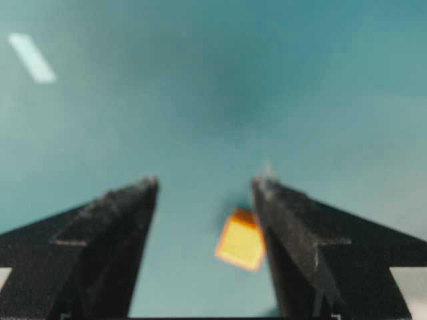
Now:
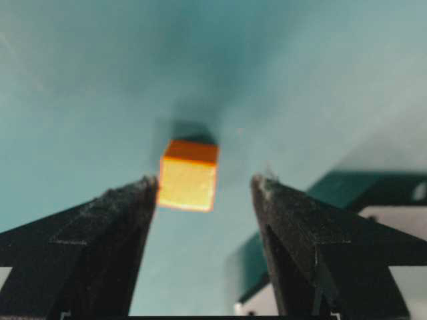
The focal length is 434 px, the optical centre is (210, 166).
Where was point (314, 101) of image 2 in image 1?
[352, 191]
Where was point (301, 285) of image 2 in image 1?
on the gripper
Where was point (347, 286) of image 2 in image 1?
on the gripper
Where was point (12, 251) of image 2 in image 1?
on the gripper
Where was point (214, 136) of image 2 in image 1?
hidden
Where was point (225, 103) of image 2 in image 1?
[283, 175]
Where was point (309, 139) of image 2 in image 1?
hidden
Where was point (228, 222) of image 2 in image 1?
[262, 272]
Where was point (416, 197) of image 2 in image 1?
hidden
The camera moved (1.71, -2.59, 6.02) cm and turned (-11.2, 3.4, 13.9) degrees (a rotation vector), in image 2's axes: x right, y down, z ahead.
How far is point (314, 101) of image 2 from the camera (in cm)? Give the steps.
Match in image 1: (352, 191)
Lens distortion: small
Without the rotation = (352, 191) rotated by (11.2, -3.4, -13.9) degrees = (318, 75)
Parallax in y = 75 - 101 = -26 px
Pixels from centre = 75 - 166 = -91 px
Depth = (focal length · move down - pixels from centre · move ahead) / parallax = (434 · (-2.59) - (-91) · 6.02) / (-26) = (-1124.06 - (-547.82)) / (-26) = -576.24 / (-26) = 22.2 cm
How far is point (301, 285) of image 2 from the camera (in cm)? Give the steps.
Match in image 1: it moves with the camera, so can't triangulate
Depth ≈ 11.8 cm
